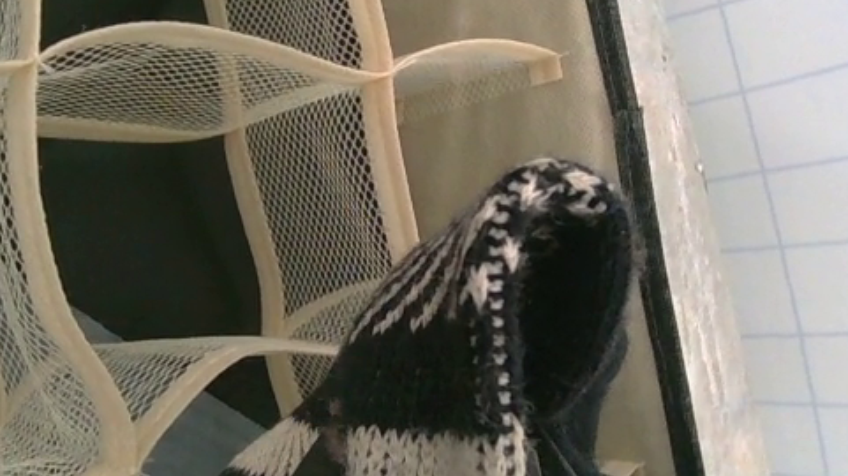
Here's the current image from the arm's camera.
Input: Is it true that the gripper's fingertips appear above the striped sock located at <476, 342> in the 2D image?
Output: No.
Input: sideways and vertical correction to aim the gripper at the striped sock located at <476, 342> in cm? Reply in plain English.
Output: Translate 0.4 centimeters right and 3.1 centimeters up.
